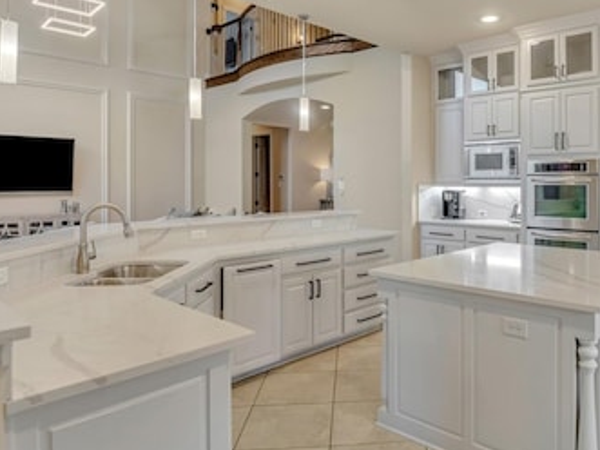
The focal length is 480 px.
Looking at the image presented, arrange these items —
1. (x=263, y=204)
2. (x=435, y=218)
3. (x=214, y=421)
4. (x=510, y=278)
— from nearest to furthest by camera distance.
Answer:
1. (x=214, y=421)
2. (x=510, y=278)
3. (x=435, y=218)
4. (x=263, y=204)

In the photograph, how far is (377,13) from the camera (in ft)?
13.6

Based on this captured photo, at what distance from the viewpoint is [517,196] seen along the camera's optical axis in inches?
196

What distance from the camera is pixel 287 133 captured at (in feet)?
33.8

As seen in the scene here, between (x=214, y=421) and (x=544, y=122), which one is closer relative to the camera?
(x=214, y=421)

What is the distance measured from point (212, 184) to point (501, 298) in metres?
7.43

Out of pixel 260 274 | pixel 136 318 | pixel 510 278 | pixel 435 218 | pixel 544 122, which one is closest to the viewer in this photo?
pixel 136 318

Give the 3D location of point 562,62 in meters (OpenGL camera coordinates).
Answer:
(2.45, 1.51, -3.98)

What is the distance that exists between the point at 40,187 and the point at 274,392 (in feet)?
14.2

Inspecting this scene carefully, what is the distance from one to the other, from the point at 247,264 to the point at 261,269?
0.12m

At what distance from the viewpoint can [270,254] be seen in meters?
3.53

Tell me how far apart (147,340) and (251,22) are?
763cm

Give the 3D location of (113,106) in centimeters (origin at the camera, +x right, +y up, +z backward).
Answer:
(-231, 157, -675)

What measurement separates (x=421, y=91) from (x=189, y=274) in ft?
12.4

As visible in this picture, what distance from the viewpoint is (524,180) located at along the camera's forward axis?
4329 mm

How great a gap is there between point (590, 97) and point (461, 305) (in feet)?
9.52

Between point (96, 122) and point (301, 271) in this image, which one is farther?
point (96, 122)

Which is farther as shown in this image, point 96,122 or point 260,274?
point 96,122

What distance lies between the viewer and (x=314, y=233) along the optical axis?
4401 millimetres

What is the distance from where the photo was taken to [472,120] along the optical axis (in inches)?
192

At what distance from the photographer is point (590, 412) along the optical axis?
1777 millimetres

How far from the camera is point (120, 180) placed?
687 centimetres

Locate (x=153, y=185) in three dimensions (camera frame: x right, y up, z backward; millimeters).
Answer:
(-1914, 574, -7161)
